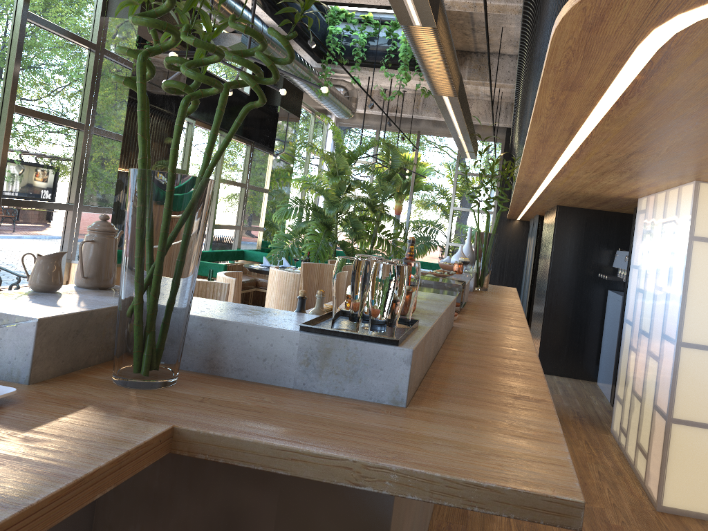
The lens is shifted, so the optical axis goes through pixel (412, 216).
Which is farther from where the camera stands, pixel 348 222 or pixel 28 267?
pixel 348 222

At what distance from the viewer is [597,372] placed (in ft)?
23.8

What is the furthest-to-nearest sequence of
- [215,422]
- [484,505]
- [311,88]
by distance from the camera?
[311,88] → [215,422] → [484,505]

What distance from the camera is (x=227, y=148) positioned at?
9423 mm

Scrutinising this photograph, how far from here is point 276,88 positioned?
573 cm

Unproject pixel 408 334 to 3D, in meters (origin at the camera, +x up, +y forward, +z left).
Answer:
(-0.34, 1.78, 0.01)

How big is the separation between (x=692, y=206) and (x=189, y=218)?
10.6 ft

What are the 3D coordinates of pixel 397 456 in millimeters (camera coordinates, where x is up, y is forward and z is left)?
(-484, 1235, 30)

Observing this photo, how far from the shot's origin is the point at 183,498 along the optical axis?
1.66 meters

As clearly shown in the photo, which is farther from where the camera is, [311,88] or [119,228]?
[311,88]

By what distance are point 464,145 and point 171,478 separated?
13.6 feet

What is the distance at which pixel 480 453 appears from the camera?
1.31 metres

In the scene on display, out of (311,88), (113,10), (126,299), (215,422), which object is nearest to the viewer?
(215,422)

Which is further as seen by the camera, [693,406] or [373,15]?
[373,15]

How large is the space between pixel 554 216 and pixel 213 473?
20.6ft

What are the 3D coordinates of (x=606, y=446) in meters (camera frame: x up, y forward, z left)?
(-1.82, 4.85, -1.54)

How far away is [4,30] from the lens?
515 cm

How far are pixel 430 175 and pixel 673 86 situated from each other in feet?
40.2

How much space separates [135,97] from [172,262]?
218 inches

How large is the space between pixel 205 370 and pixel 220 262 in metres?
8.38

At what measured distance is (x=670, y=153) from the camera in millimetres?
2935

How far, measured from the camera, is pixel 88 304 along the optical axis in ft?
5.39

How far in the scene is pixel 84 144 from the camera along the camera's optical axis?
6187 mm
